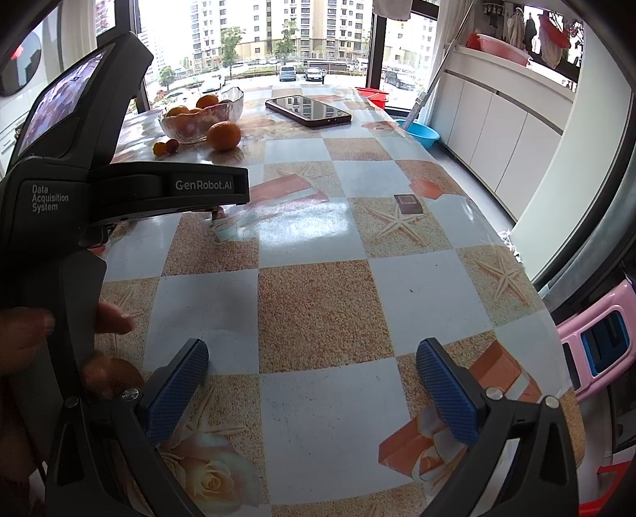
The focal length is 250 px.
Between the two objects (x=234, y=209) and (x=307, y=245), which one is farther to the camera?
(x=234, y=209)

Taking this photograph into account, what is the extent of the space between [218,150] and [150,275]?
17.0cm

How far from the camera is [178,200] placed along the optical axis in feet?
0.280

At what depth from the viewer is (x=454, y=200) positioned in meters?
0.196

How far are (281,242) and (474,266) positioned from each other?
0.134 meters

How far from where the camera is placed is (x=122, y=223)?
0.558ft

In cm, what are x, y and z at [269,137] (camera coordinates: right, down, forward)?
(-5.8, -15.0, 27.4)

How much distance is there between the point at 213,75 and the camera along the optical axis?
2108 mm

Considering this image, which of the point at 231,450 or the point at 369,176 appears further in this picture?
the point at 369,176

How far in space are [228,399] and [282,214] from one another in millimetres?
127

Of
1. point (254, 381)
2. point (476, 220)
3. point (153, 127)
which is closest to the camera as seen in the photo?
point (254, 381)

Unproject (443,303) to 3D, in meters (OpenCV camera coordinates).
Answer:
(0.074, 0.025, 0.130)

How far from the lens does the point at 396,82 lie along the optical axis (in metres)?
1.597

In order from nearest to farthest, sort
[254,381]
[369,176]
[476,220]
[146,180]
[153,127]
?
1. [146,180]
2. [254,381]
3. [476,220]
4. [369,176]
5. [153,127]

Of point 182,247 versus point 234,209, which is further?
point 234,209

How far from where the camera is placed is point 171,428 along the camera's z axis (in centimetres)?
6.1

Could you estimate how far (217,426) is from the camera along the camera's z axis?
86mm

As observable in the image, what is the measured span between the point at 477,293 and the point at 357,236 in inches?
3.52

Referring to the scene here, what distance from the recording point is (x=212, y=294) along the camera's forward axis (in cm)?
13.2

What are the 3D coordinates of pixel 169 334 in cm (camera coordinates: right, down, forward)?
(-8.1, 4.1, 11.3)

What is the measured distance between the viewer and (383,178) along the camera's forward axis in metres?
0.215

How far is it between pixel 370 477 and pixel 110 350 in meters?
0.154

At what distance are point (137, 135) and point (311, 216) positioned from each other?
42.9 centimetres
